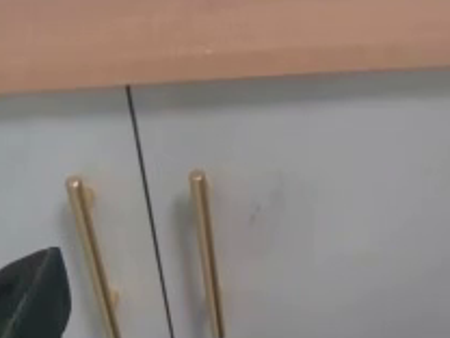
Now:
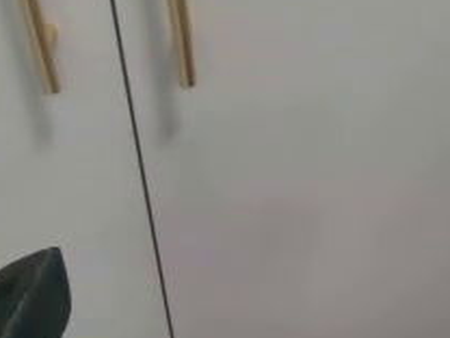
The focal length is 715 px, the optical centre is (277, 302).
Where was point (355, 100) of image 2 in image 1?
[348, 330]
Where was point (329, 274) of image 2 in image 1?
out of view
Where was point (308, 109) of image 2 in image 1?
[311, 336]
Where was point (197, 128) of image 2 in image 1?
out of view
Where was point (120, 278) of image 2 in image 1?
out of view
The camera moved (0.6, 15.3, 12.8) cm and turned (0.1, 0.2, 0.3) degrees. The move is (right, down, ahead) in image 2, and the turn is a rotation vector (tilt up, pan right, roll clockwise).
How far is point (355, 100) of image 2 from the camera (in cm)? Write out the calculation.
Same point in image 1: (348, 330)
Lens distortion: small
Without the rotation = (348, 330) rotated by (-0.1, -0.2, -0.3) degrees = (346, 331)
Parallax in y = 331 - 100 = 231 px
Pixels from centre = 331 - 302 = 29 px
Depth = (focal length * move down - pixels from centre * move ahead) / parallax = (715 * 15.3 - 29 * 12.8) / 231 = (10939.5 - 371.2) / 231 = 10568.3 / 231 = 45.8 cm
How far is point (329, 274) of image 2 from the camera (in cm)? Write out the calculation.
Same point in image 1: out of view, so can't triangulate
Depth ≈ 55.2 cm
